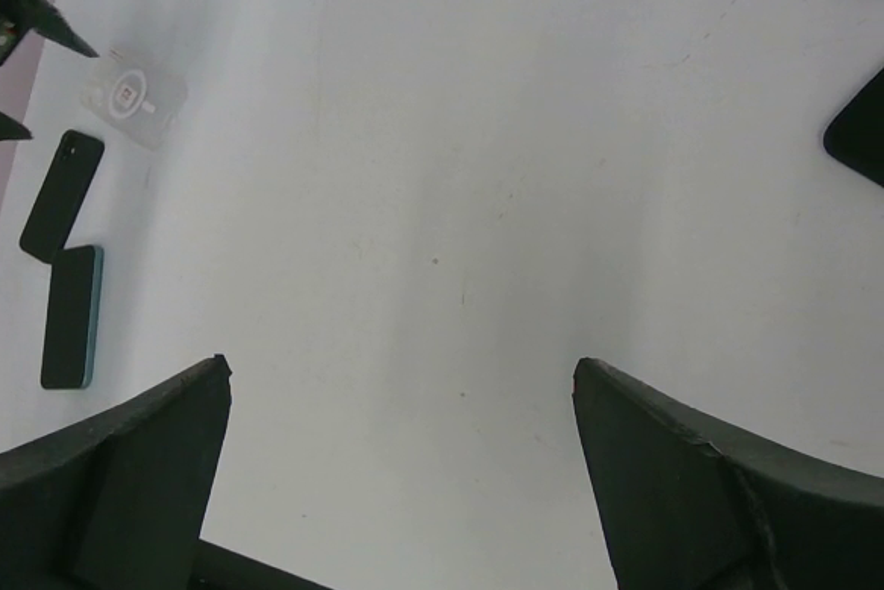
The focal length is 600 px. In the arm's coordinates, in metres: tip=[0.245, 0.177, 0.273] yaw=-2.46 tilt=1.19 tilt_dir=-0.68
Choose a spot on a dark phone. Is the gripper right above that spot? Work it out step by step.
Dark phone: pixel (851, 140)
Going straight down, the gripper lands at: (593, 422)
Offset right in the picture: about 0.158 m
Offset up in the picture: about 0.152 m
Picture right, in the arm's axes = (cos(yaw), sin(yaw)) = (cos(-2.46), sin(-2.46)) = (-0.777, -0.630)
Picture up, in the arm's axes = (-sin(yaw), cos(yaw)) = (0.630, -0.777)
Move = offset right * picture right + offset up * picture up = 0.158 * (-0.777, -0.630) + 0.152 * (0.630, -0.777) = (-0.027, -0.218) m
Target = tip + move = (0.245, 0.177) + (-0.027, -0.218) = (0.218, -0.041) m
Distance to move = sqrt((-0.027)^2 + (-0.218)^2) = 0.220 m
Lined up (within 0.02 m)? 0.220 >= 0.02, so no
